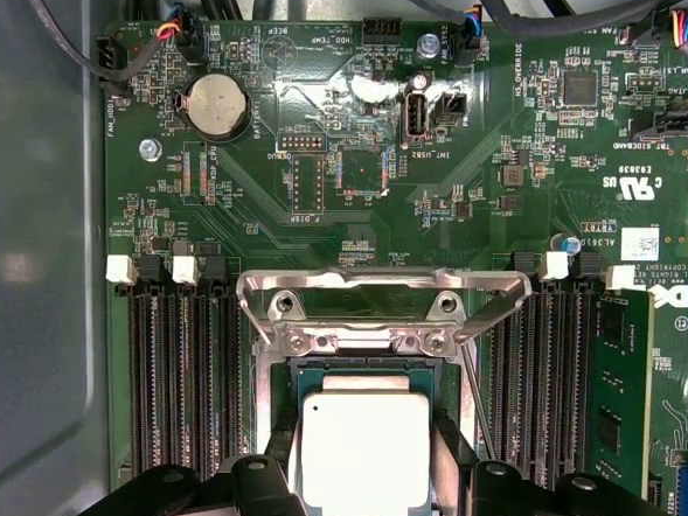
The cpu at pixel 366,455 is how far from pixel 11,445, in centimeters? approx. 10.0 centimeters
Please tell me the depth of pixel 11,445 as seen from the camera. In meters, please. approx. 0.116 meters
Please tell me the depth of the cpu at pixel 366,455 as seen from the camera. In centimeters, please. approx. 14.8 centimeters
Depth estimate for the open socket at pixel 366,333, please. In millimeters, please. approx. 152 millimeters
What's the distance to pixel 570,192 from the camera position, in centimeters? approx. 16.0 centimeters
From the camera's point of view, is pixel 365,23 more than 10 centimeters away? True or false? true
